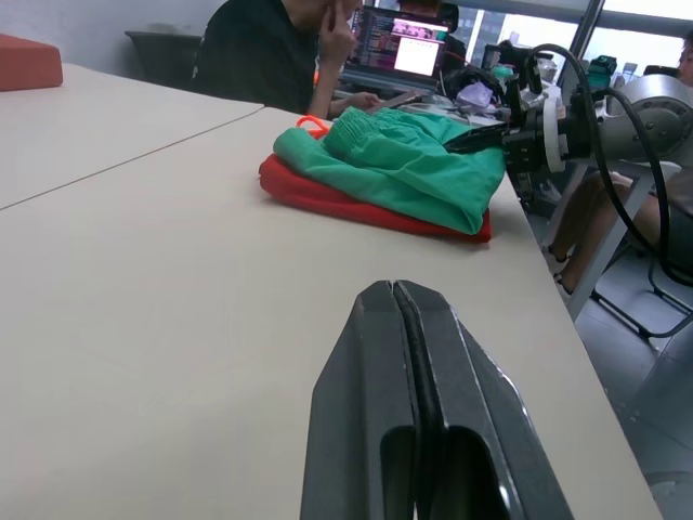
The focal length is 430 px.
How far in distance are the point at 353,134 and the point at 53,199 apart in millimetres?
243

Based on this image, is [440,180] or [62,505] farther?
[440,180]

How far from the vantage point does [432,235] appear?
0.37 m

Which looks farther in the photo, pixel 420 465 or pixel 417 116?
pixel 417 116

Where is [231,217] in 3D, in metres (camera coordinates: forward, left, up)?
(0.338, 0.089, 0.032)

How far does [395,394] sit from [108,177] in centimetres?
37.8

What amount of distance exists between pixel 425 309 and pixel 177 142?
0.47 m

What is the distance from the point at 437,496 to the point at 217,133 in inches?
21.52

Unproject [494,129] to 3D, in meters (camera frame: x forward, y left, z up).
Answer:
(0.397, -0.139, 0.119)

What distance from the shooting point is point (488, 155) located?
38.3 centimetres

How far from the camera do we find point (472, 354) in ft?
0.22

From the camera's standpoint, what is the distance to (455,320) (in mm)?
75

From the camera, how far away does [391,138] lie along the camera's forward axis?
40.5 centimetres

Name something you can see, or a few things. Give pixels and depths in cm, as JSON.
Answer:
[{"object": "person", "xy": [272, 55], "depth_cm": 95.3}]

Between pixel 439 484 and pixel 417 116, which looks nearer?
pixel 439 484

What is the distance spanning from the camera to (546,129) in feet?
1.20

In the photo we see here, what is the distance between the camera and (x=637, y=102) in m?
0.34

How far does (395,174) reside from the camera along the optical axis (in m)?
0.35
